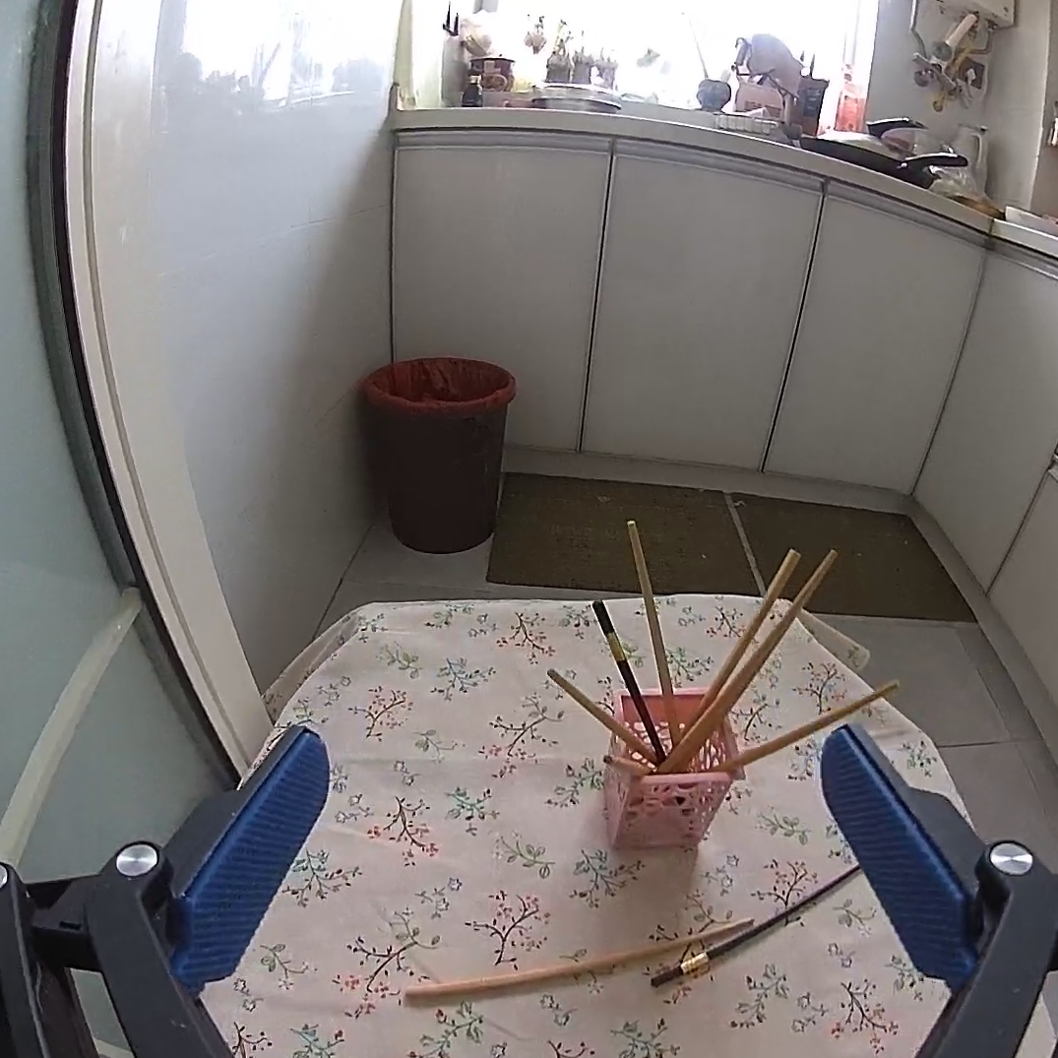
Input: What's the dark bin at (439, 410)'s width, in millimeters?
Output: 216mm or so.
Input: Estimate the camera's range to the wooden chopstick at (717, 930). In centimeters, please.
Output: About 35.5cm.
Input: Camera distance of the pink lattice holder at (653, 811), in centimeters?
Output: It's roughly 38.1cm from the lens.
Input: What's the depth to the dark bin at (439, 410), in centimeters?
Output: It's 90.0cm away.
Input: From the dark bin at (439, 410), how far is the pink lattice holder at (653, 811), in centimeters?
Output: It's about 70.9cm.
